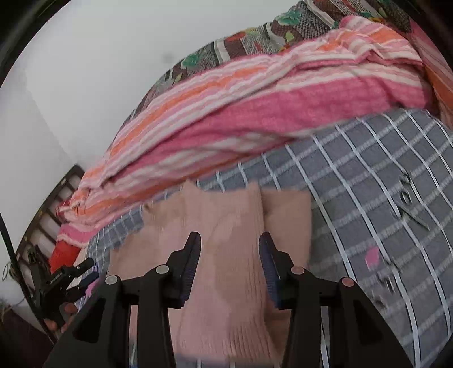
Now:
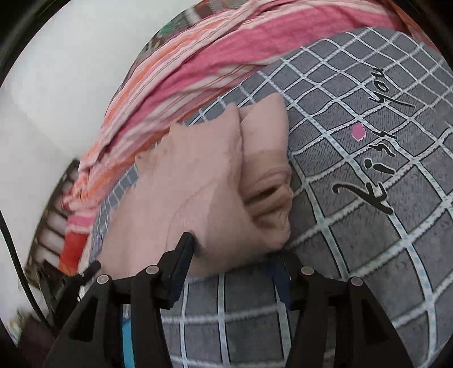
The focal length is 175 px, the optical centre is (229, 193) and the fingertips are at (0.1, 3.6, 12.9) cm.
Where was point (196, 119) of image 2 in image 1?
[212, 183]
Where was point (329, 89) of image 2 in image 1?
[357, 195]
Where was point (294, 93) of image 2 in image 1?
[321, 188]
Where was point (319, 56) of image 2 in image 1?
[353, 144]
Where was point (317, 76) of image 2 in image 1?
[347, 170]
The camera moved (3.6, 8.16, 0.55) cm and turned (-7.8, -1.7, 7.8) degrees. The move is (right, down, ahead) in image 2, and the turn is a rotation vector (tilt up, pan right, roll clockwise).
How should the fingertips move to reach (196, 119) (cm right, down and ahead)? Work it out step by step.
In image 1: (212, 183)
Lens distortion: too large to triangulate
Estimated depth ≈ 29.5 cm
Right of the camera ≈ -6.1 cm
Down from the camera ≈ -13.5 cm
Offset = (right, down, depth) − fingertips = (-6.1, -13.5, 29.5) − (0.1, 3.6, 12.9) = (-6.2, -17.1, 16.6) cm
Between the fingers? no
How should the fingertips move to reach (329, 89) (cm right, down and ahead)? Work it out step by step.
In image 1: (357, 195)
Lens distortion: too large to triangulate
Estimated depth ≈ 15.6 cm
Right of the camera ≈ 11.9 cm
Down from the camera ≈ -12.3 cm
Offset = (right, down, depth) − fingertips = (11.9, -12.3, 15.6) − (0.1, 3.6, 12.9) = (11.8, -15.9, 2.7) cm
Between the fingers? no
